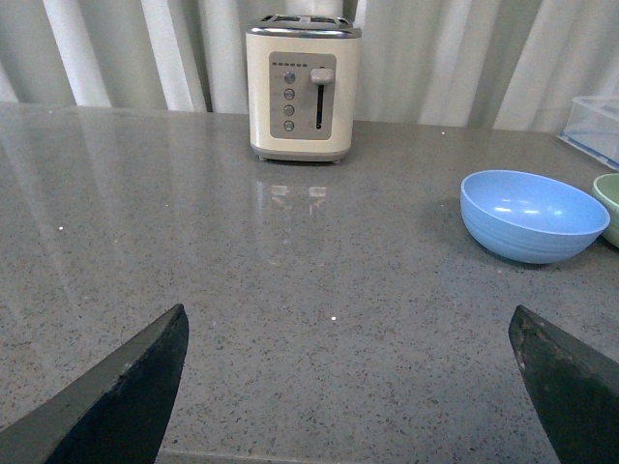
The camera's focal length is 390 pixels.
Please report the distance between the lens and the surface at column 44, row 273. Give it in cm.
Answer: 33.6 cm
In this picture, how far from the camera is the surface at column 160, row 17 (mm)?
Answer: 696 mm
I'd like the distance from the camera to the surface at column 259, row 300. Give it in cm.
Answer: 31.8 cm
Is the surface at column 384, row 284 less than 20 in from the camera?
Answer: yes
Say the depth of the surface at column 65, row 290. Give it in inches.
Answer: 12.5 in
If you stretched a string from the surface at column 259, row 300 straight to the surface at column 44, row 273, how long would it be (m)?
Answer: 0.194 m
